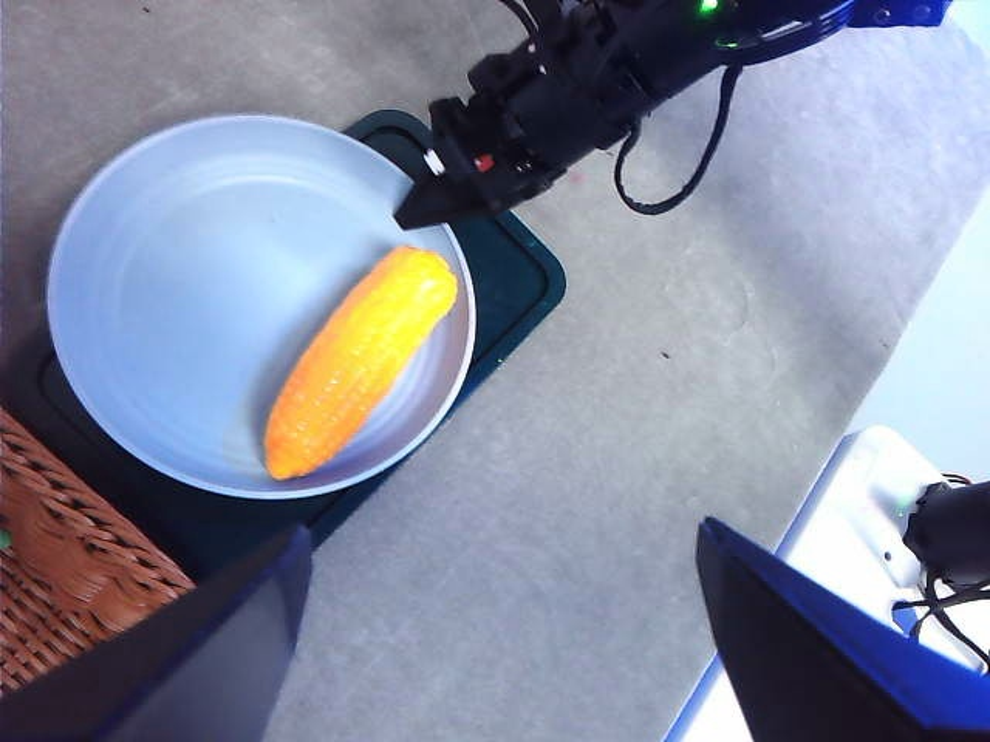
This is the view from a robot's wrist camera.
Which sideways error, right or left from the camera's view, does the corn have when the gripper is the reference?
Left.
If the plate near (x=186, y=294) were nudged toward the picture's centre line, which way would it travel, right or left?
Right.
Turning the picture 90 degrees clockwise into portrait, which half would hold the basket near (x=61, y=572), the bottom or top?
Top.
